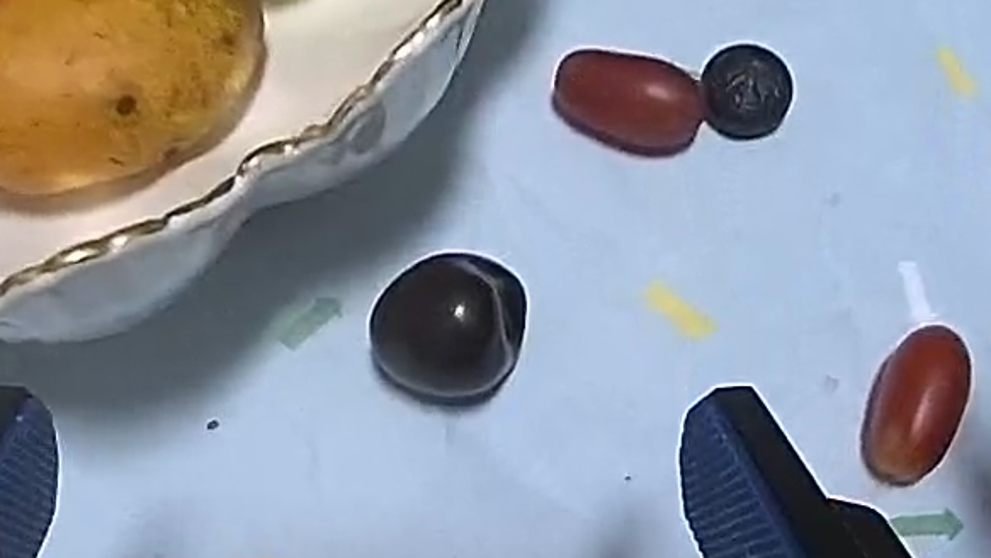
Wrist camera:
Trimming the image upward from its lower edge, which of the grape tomato near column 917, row 405 or the mango is the first to be trimmed off?
the grape tomato
If you slide a sheet of paper down over the printed photo from its top edge, which of the mango or the plum gets hidden first?
the mango
To slide the mango toward the centre of the photo, which side of it should I push, left or right?
left
To push the mango closer to the grape tomato near column 917, row 405, which way in the camera image should the gripper shove it, right or left?
right
If the arm must stay on the far side of the grape tomato near column 917, row 405 from the plum, which side of the grape tomato near column 917, row 405 should it be on, right or left?
right
